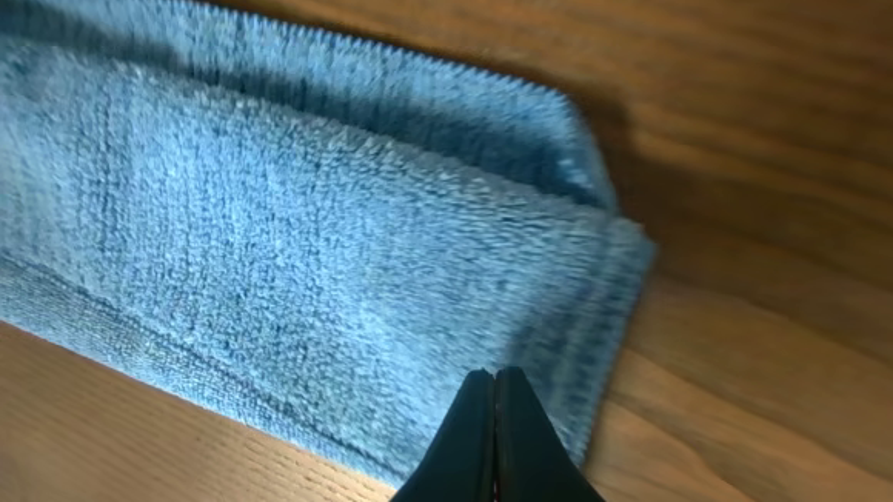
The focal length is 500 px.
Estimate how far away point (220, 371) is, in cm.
15.7
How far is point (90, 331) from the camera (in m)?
0.169
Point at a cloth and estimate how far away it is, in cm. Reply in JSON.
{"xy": [316, 230], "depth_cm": 13.6}
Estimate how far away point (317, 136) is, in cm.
13.0
